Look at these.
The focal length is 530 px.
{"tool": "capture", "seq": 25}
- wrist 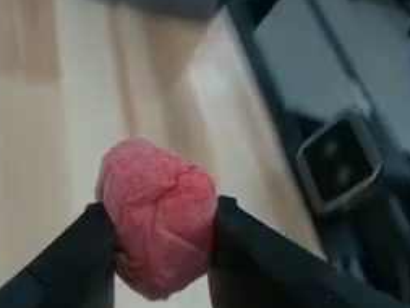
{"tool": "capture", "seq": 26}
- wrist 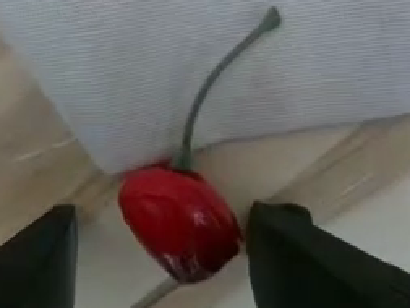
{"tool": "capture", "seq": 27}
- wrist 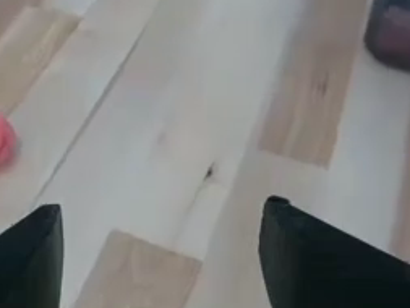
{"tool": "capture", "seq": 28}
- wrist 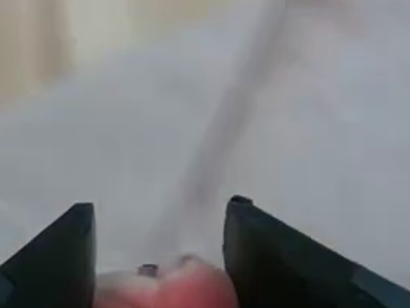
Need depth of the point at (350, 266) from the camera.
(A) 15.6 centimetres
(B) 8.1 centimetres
(B)
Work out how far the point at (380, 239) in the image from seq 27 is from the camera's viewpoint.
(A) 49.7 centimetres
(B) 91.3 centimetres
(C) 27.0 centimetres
(C)
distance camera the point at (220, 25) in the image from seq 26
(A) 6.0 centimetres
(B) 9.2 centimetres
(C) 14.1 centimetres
(B)
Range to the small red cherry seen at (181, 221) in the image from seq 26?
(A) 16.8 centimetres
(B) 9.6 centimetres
(B)
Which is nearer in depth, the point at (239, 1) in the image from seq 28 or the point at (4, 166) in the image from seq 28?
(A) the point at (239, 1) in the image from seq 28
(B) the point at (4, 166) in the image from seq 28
(B)
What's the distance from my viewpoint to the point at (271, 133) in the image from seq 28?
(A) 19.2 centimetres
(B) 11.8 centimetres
(A)
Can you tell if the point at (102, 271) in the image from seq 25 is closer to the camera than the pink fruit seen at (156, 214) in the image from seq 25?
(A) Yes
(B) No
(A)
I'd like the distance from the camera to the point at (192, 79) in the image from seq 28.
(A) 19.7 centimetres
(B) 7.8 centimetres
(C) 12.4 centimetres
(A)
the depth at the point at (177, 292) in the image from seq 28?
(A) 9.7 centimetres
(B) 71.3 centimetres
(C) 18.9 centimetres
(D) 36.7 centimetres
(A)
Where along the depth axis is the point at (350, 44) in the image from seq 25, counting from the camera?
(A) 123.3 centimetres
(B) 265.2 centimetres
(B)
